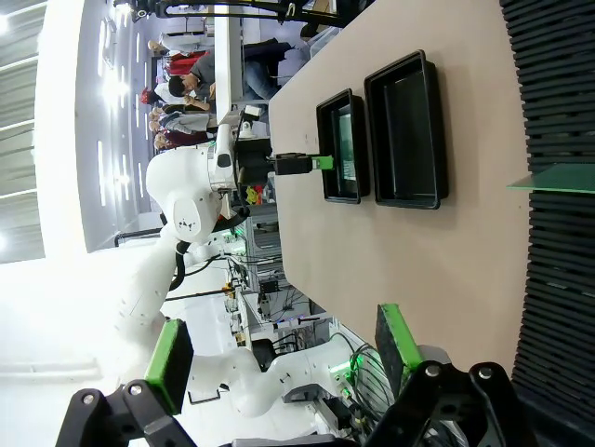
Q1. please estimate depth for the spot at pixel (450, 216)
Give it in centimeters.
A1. 38.4 centimeters

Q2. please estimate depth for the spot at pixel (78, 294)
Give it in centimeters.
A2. 344.7 centimeters

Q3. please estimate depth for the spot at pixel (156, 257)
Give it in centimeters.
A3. 64.1 centimeters

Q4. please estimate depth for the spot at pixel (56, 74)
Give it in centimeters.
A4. 291.8 centimeters

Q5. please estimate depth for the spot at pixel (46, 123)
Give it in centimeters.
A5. 298.9 centimeters

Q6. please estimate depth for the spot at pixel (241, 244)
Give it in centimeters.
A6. 265.5 centimeters

